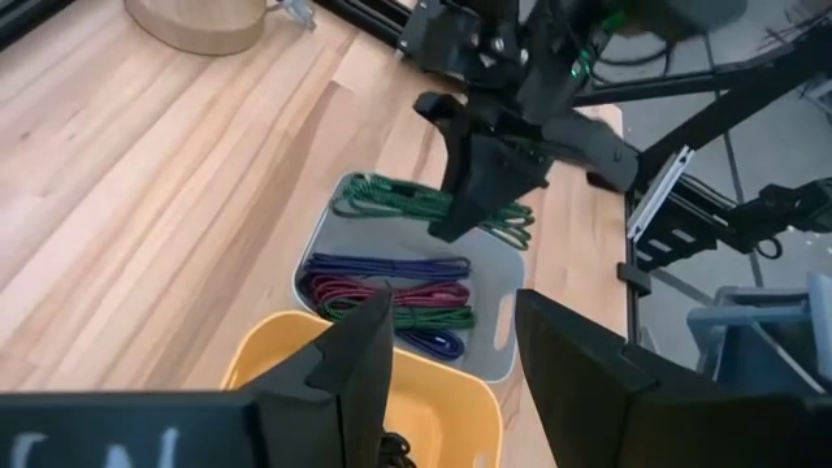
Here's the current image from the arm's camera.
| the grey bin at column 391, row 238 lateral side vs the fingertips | Left |
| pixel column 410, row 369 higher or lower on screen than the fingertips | Lower |
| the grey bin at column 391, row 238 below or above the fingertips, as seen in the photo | Above |
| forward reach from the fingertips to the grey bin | 319 millimetres |
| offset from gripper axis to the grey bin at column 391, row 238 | 40 millimetres to the left and 96 millimetres down |
